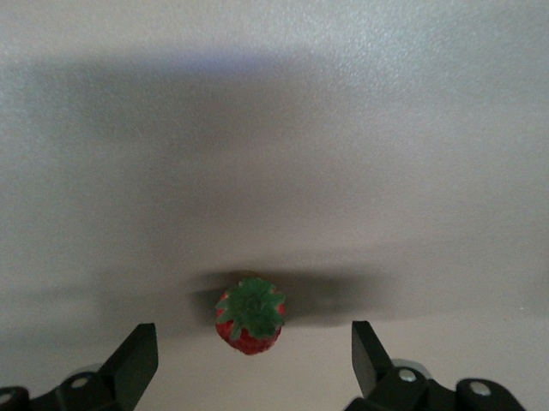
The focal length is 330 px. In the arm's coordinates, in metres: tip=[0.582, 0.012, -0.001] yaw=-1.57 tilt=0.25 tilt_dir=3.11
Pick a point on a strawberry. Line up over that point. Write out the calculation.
Strawberry: at (250, 308)
Spot straight below the gripper: (254, 327)
Error right in the picture ≈ 0.000 m
Error up in the picture ≈ 0.023 m
Picture right, in the arm's axes = (cos(yaw), sin(yaw)) = (cos(-1.57), sin(-1.57)) = (0.001, -1.000)
Picture up, in the arm's axes = (-sin(yaw), cos(yaw)) = (1.000, 0.001)
Move = error right × picture right + error up × picture up = 0.000 × (0.001, -1.000) + 0.023 × (1.000, 0.001) = (0.023, 0.000) m
Goal = tip + move = (0.582, 0.012) + (0.023, 0.000) = (0.605, 0.012) m
Length of the move = √(0.023² + 0.000²) = 0.023 m
Lined up to begin with (within 0.02 m)? 0.023 ≥ 0.02, so no
